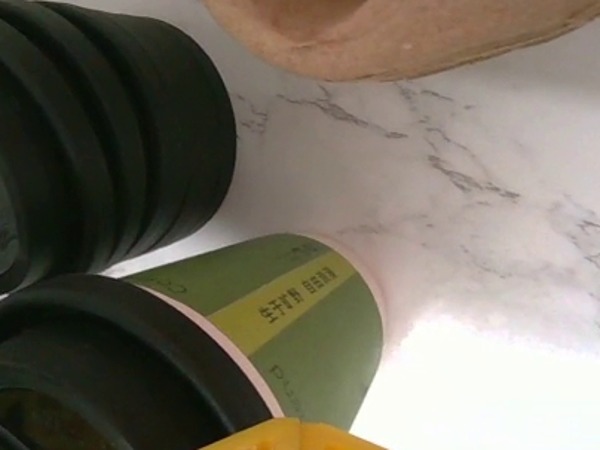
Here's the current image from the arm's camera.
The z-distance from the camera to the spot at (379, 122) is 191 mm.
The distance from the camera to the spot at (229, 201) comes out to 221 mm.
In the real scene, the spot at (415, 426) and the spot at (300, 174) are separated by 99 mm, point to point.
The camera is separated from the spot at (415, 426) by 209 mm.
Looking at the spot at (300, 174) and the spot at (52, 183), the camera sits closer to the spot at (52, 183).
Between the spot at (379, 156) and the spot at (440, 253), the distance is 37 mm.
